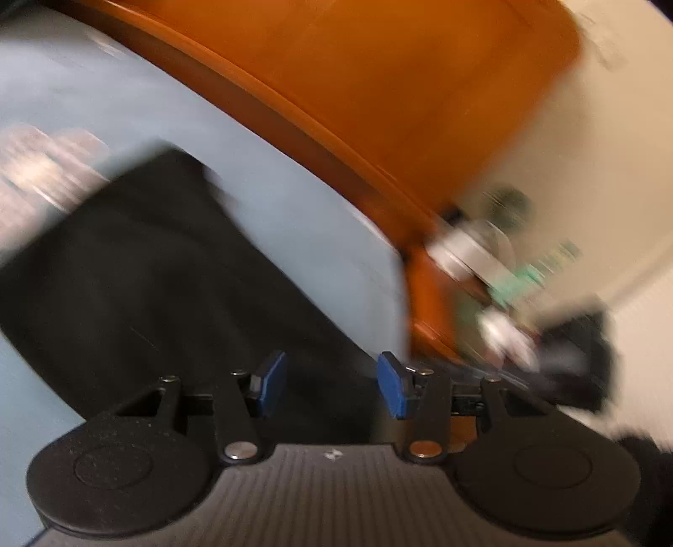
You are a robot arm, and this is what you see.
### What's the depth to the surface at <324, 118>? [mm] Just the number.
425

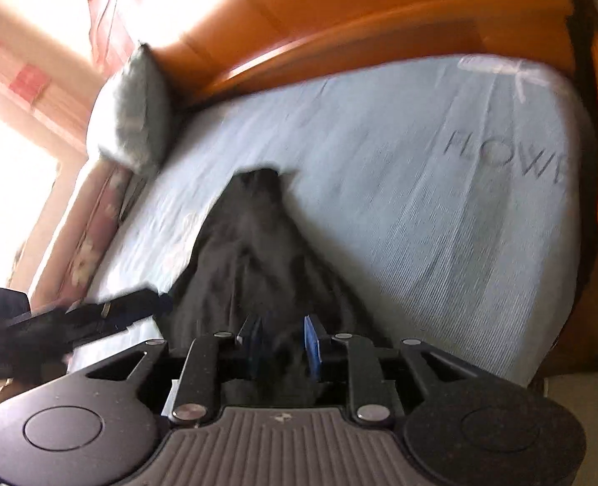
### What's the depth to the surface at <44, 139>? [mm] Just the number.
1560

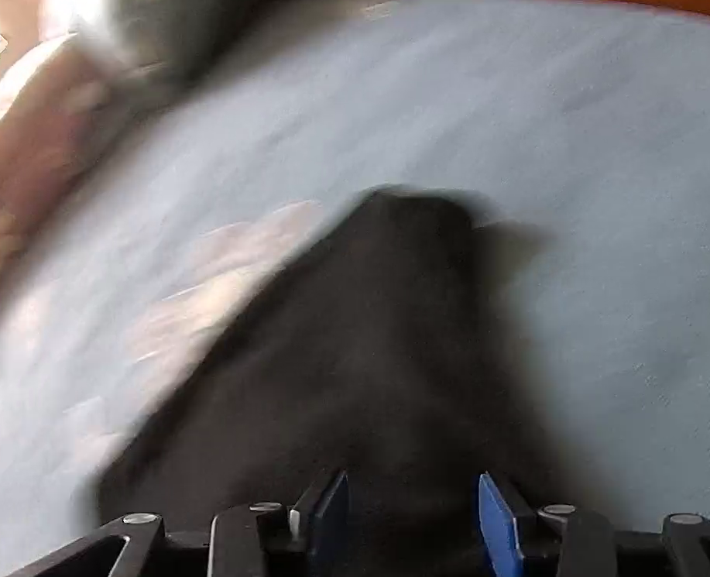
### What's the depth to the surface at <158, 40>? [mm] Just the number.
575

